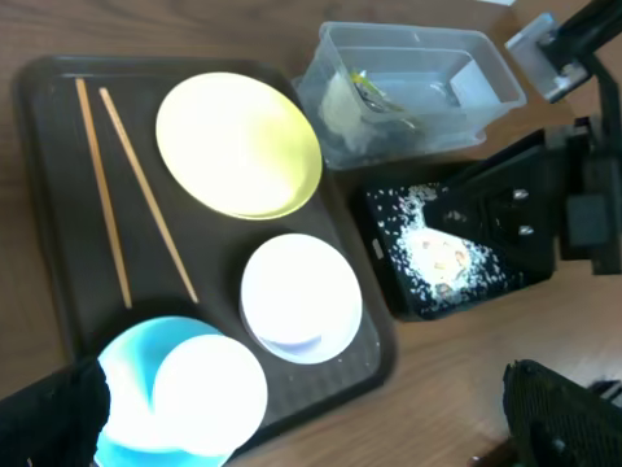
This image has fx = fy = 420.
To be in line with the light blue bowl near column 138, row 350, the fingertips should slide 127 millimeters left.
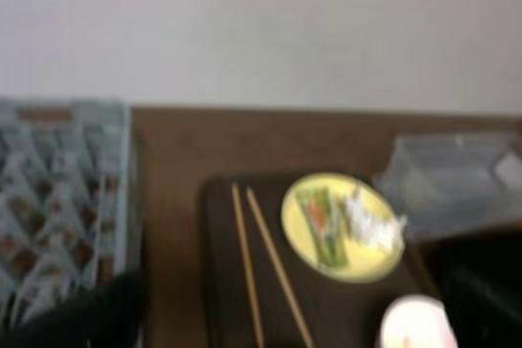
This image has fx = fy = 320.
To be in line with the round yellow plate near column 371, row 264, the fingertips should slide 111 millimeters right.
